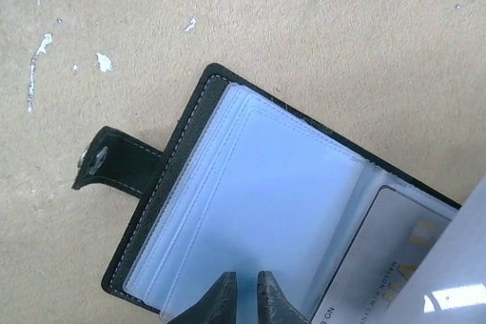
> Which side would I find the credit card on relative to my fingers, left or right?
right
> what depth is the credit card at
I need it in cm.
16.3 cm
